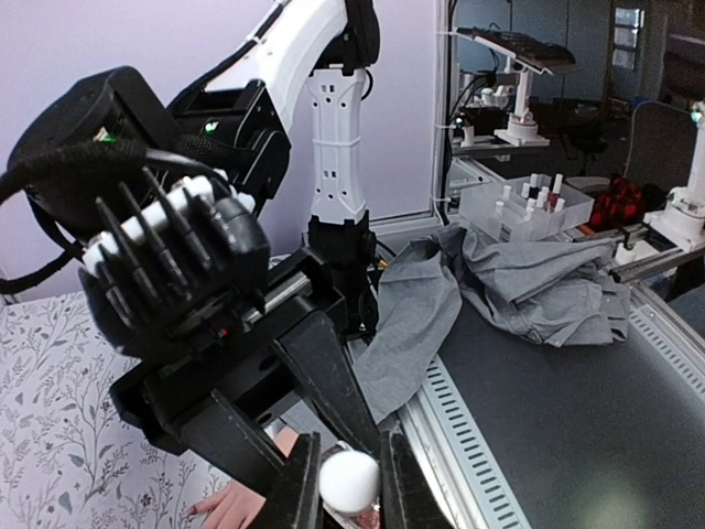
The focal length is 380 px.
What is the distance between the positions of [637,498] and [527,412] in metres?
0.176

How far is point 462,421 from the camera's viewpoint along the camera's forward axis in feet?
1.277

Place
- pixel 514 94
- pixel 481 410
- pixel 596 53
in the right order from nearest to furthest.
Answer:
pixel 481 410, pixel 514 94, pixel 596 53

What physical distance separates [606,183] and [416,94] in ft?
3.434

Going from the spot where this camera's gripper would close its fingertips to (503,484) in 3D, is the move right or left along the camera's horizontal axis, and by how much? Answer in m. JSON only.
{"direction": "right", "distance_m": 0.159}

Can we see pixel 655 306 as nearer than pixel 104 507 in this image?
No

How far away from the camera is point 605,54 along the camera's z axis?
3.354 metres

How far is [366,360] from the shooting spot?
42.9 centimetres

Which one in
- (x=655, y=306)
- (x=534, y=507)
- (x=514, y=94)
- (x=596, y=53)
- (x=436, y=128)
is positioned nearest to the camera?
(x=534, y=507)

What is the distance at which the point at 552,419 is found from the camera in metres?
0.373

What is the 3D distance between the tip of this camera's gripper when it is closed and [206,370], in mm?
62

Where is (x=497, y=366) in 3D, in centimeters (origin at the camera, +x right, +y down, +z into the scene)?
(19.3, 14.0, 45.1)

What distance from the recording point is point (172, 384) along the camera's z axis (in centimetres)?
12.1

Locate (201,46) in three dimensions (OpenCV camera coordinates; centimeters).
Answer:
(-24.5, -35.2, 52.2)

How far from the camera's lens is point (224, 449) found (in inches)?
4.48

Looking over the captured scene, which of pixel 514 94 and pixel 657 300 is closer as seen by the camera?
pixel 657 300

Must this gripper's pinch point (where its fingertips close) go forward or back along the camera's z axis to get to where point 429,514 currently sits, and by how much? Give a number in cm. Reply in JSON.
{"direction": "back", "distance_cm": 3.6}

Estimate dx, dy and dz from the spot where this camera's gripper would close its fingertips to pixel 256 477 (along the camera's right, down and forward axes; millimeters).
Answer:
(-33, 26, 22)

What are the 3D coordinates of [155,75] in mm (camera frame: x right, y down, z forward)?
(-326, -310, 526)

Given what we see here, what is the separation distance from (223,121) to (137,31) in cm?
48.7

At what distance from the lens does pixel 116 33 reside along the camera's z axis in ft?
1.524

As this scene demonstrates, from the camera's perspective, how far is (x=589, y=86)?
356.0 centimetres

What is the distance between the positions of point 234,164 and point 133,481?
377mm

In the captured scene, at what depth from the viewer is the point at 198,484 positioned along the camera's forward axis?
33.3cm

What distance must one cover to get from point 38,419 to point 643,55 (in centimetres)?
541.2

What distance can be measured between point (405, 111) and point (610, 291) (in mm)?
494

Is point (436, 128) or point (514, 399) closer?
point (514, 399)
